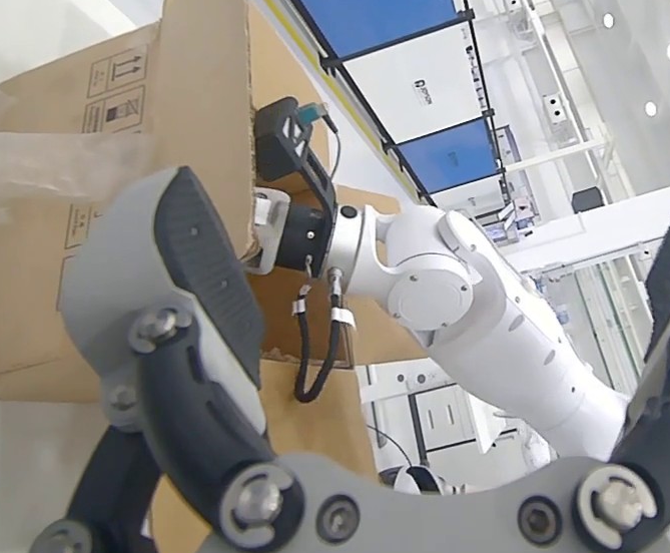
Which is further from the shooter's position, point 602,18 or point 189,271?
point 602,18

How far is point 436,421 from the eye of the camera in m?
3.17

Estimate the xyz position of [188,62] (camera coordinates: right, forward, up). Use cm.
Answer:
(-8.9, 28.9, 12.7)

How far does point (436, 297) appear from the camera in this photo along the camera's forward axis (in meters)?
0.40

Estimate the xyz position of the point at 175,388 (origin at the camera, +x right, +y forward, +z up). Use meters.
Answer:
(-0.024, 0.082, -0.016)

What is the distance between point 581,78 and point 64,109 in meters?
7.11

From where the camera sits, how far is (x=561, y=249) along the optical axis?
17.924ft

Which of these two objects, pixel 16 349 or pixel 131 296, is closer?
pixel 131 296

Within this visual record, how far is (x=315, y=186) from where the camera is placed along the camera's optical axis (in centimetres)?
36.6

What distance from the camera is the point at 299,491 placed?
0.07m

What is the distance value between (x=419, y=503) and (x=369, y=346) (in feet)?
1.64

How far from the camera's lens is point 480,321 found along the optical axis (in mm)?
412

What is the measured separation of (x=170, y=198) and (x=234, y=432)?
49 millimetres

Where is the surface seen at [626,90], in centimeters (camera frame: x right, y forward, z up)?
(390.2, 557.1, 245.7)

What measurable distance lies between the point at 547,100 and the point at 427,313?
6.66m

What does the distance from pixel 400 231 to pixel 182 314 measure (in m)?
0.35

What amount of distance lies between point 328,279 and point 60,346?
0.18 meters

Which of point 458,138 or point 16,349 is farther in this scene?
point 458,138

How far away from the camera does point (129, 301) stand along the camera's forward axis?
93 mm

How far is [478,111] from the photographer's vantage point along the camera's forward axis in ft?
13.41

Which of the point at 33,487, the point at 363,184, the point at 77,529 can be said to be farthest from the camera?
the point at 363,184

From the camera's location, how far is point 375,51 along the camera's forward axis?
3323 mm

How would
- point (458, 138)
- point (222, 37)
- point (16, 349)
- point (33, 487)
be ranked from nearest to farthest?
point (222, 37)
point (16, 349)
point (33, 487)
point (458, 138)
